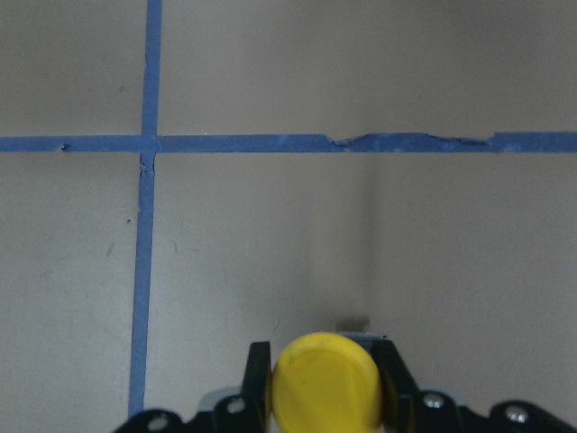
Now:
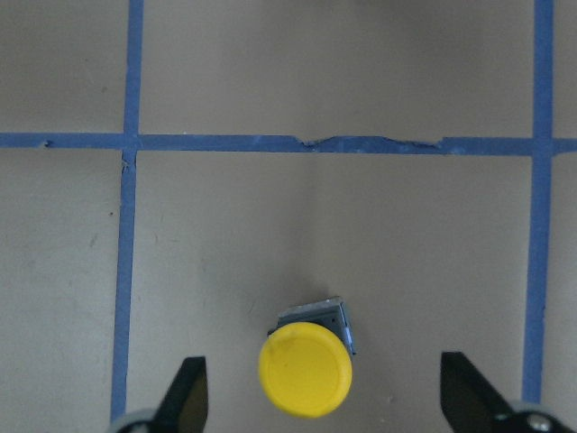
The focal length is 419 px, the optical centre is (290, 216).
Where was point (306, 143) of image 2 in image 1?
[337, 142]
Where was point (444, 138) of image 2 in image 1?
[496, 134]
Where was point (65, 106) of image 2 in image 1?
[81, 108]
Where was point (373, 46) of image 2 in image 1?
[413, 32]
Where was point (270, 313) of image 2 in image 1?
[297, 331]
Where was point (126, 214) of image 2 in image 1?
[144, 221]
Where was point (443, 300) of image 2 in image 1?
[496, 320]
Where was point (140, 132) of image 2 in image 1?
[158, 133]
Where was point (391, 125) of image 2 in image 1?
[434, 121]
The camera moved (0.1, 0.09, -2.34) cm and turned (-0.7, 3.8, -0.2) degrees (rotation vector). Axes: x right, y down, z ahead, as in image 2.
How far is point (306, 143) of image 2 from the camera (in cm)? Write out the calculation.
Same point in image 1: (337, 142)
Lens distortion: small
With the camera's turn undone = (337, 142) rotated by (0.7, -3.8, 0.2) degrees = (309, 137)
Shift in y = 137 − 143 = -6 px, too small to triangulate
Depth ≈ 24.4 cm
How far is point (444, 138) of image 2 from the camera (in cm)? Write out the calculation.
Same point in image 1: (496, 134)
Lens distortion: small
With the camera's turn undone = (496, 134) rotated by (0.7, -3.8, 0.2) degrees = (463, 132)
Shift in x = 463 − 444 = 19 px
Pixels from centre = 463 − 290 = 173 px
Depth = (focal length × move right − pixels from centre × move ahead) / shift = (419 × 0.1 − 173 × (-2.34)) / 19 = (41.9 − (-404.82)) / 19 = 446.72 / 19 = 23.5 cm
